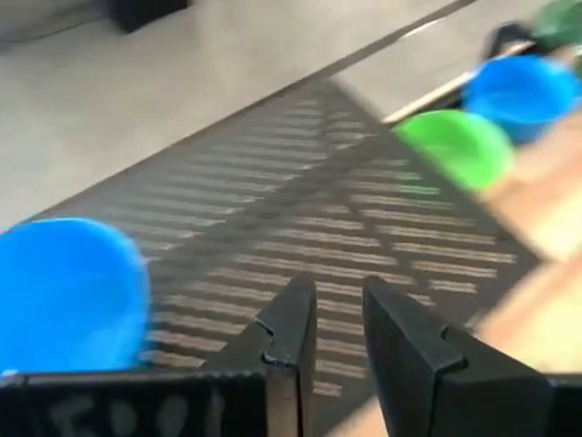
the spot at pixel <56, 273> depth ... 0.230m
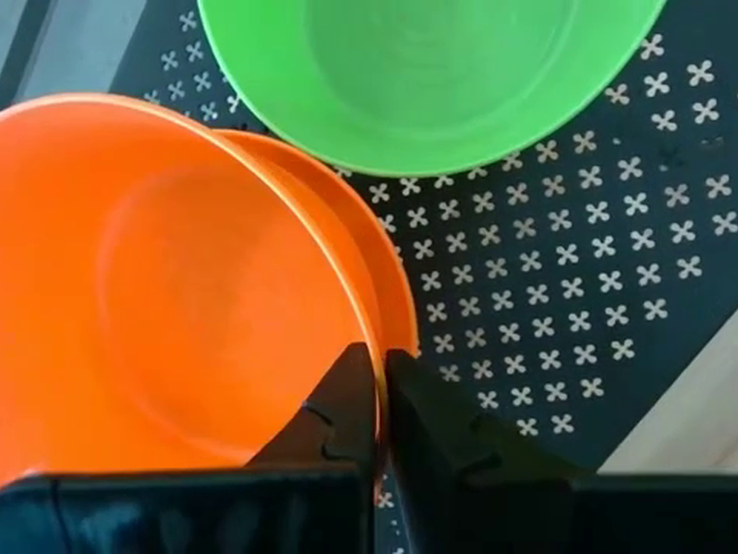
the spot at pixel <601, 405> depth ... 0.170m
